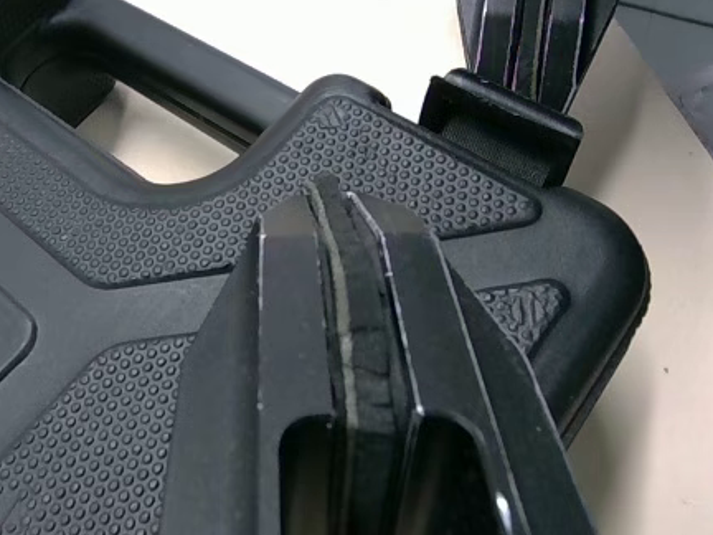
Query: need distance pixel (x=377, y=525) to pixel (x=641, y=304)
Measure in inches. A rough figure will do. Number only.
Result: 3
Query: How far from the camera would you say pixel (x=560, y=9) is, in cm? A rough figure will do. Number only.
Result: 13
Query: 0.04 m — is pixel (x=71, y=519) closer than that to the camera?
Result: no
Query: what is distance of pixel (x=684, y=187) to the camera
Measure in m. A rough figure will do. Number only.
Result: 0.17
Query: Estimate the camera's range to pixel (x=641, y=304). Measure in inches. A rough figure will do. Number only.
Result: 4
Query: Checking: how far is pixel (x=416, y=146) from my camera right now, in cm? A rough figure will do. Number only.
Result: 12
